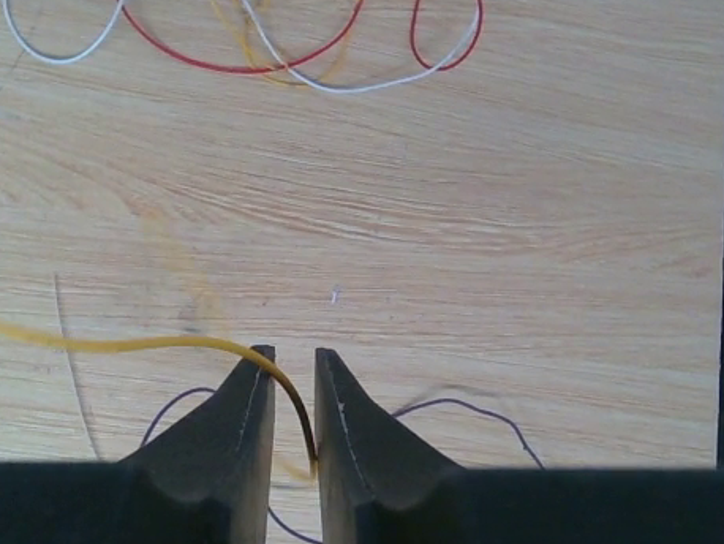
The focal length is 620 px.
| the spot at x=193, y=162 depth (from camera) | 30.7 cm |
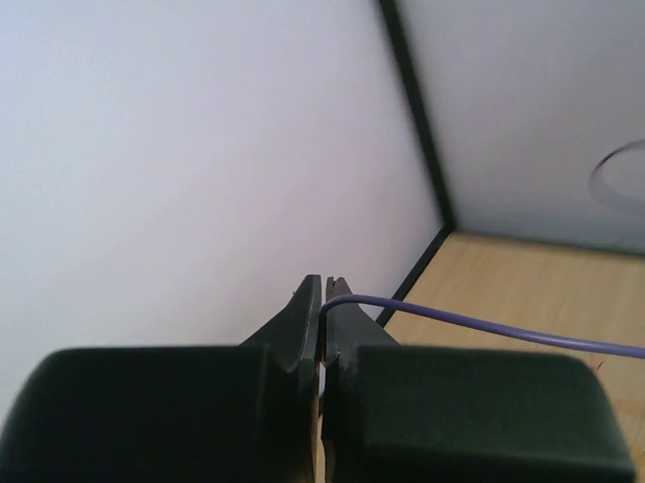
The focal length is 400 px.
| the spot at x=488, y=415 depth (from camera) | 3.1 cm |
